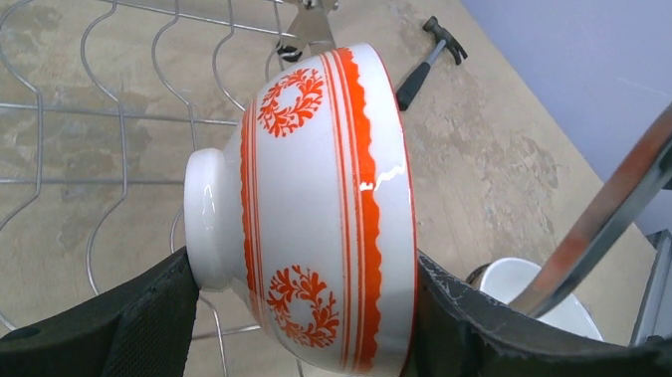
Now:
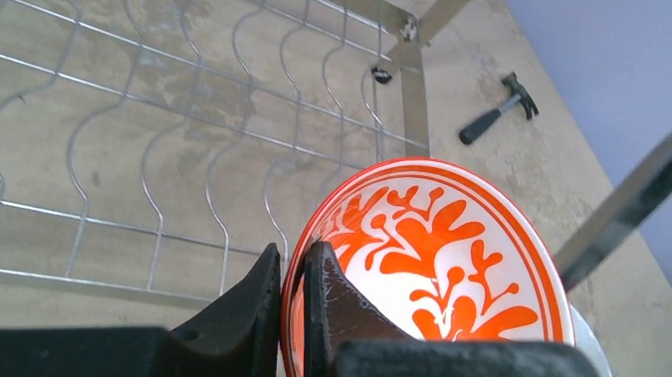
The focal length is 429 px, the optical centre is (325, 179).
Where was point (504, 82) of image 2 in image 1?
[425, 28]
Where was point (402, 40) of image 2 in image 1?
[303, 8]
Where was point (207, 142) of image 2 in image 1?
[95, 197]
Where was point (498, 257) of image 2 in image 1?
hidden
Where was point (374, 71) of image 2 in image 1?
[280, 51]
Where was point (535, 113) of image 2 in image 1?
[463, 56]
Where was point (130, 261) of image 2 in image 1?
out of view
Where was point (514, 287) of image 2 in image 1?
hidden
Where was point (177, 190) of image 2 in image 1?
[69, 273]
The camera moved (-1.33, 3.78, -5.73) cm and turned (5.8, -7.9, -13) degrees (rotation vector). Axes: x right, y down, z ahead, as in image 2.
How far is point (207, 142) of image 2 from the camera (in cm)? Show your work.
Match in image 1: (95, 197)
Lens distortion: small
Without the rotation = (95, 197) rotated by (-5.8, 7.9, 13) degrees = (162, 195)
Shift in y = 195 − 142 = 53 px
Pixels from centre = 195 − 179 = 16 px
Depth = (focal length × move down − pixels from centre × move ahead) / shift = (429 × 3.78 − 16 × (-5.73)) / 53 = (1621.62 − (-91.68)) / 53 = 1713.3 / 53 = 32.3 cm
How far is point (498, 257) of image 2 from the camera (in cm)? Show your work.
Match in image 1: hidden, so can't triangulate
Depth ≈ 17.4 cm
